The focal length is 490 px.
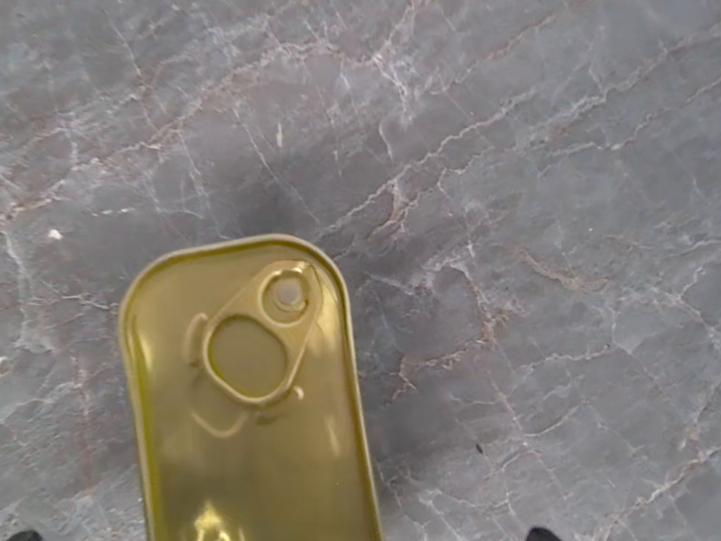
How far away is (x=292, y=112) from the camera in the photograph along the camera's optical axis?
6.88 inches

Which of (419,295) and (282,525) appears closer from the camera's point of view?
(282,525)

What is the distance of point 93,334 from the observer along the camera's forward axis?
155 mm

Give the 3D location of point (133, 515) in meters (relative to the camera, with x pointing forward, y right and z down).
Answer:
(0.148, -0.074, 0.075)

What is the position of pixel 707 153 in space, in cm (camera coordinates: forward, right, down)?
(18.8, 11.5, -3.7)

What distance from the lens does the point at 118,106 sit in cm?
16.9

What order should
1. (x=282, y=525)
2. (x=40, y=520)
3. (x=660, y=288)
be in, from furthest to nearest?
(x=660, y=288) > (x=40, y=520) > (x=282, y=525)

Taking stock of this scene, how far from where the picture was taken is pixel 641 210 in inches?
7.18

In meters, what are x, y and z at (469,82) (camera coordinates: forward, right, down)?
(0.183, 0.037, -0.062)

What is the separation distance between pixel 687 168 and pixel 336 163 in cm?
11.8

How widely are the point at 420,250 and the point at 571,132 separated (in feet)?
0.214

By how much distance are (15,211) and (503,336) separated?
0.173 metres

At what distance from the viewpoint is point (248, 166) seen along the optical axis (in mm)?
170

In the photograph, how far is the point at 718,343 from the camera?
17.8 centimetres

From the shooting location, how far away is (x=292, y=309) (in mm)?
116

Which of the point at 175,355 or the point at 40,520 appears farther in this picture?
the point at 40,520

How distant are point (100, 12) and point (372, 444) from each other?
17.6cm

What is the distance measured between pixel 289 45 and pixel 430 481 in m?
0.148

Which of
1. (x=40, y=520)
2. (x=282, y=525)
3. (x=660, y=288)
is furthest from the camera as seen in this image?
(x=660, y=288)

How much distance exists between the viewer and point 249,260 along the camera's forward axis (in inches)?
4.59

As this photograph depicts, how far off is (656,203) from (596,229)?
2.2cm

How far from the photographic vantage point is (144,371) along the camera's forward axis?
110 mm

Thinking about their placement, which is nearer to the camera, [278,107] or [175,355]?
[175,355]
